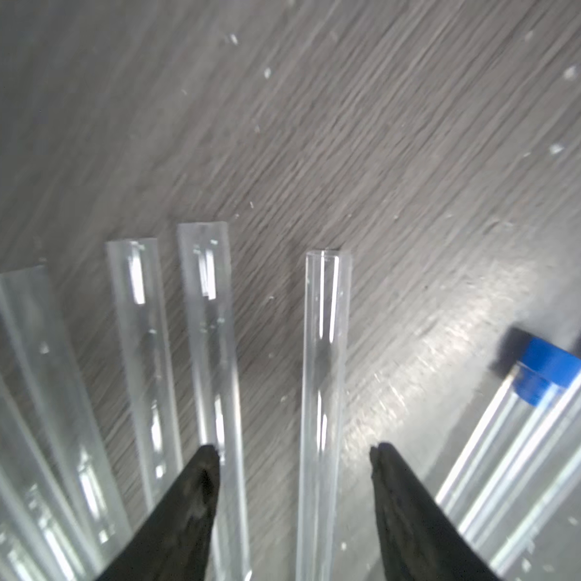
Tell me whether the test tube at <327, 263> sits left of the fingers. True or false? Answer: false
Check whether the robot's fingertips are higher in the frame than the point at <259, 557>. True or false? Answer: true
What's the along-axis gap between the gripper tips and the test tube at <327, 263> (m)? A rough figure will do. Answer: 0.04 meters
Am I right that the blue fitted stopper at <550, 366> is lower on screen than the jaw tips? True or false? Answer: false
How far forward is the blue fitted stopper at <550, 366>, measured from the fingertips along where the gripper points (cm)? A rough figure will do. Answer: 2 centimeters
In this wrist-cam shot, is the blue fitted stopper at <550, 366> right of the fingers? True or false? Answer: true
